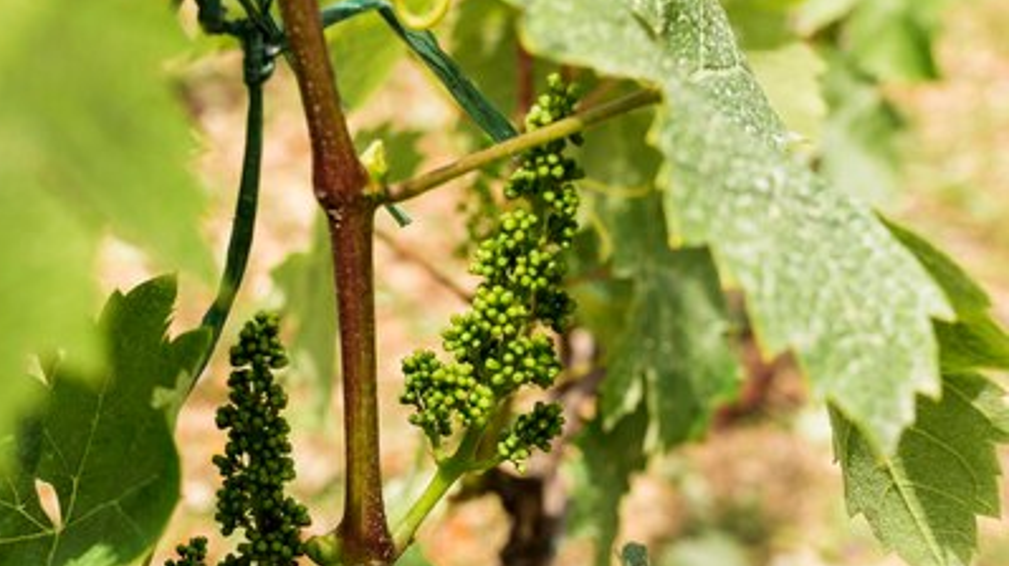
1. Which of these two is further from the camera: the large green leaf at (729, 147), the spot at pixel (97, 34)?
The large green leaf at (729, 147).
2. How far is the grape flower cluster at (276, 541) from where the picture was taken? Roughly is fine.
Approximately 519mm.
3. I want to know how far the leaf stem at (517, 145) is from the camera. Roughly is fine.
Approximately 499mm.
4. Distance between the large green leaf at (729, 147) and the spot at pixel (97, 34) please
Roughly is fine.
Approximately 143mm.
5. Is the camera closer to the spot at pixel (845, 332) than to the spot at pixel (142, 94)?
Nope.
